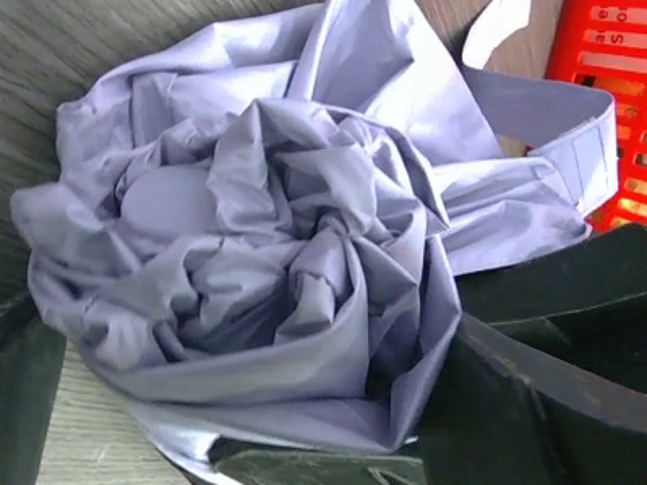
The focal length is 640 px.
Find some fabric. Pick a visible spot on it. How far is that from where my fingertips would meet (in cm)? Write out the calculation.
Where the fingertips would meet: at (228, 306), depth: about 14.9 cm
Fabric: at (276, 193), depth: about 11.1 cm
Forward = object depth - fingertip depth = 11.1 - 14.9 = -3.8 cm
Right of the fingertips: about 0.9 cm
Down from the fingertips: about -2.4 cm
Straight-line distance = sqrt(forward^2 + right^2 + down^2) = sqrt((-3.8)^2 + 0.9^2 + (-2.4)^2) = 4.6 cm
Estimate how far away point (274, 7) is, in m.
0.182
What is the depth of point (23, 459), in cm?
12.7
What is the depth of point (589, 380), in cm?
9.1
